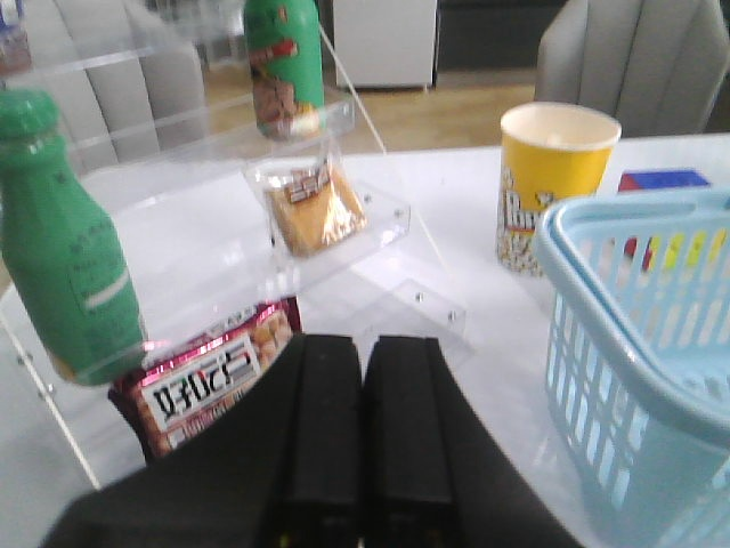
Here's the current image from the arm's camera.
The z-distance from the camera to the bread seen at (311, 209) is 48.9 cm.
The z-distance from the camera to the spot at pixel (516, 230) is 63.5 cm.
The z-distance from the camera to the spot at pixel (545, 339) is 57.6 cm.
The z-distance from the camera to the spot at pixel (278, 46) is 47.1 cm.
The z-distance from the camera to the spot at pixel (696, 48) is 149.2 cm.
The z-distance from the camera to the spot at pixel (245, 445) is 7.7 cm.
